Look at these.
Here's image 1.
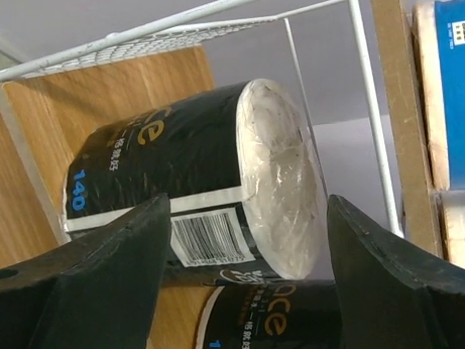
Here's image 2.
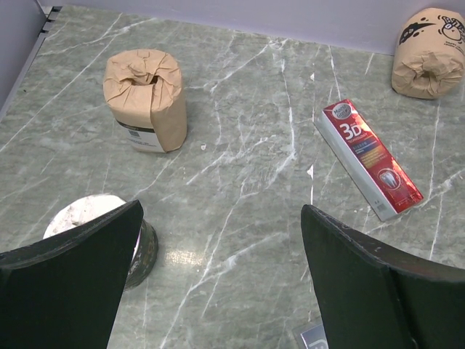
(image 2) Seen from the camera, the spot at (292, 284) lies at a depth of 39 cm.
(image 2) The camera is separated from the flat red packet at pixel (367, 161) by 43 cm.
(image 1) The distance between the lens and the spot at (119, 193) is 19 cm.
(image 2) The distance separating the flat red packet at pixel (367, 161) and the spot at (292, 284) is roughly 21 cm.
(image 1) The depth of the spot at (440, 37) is 18 cm.
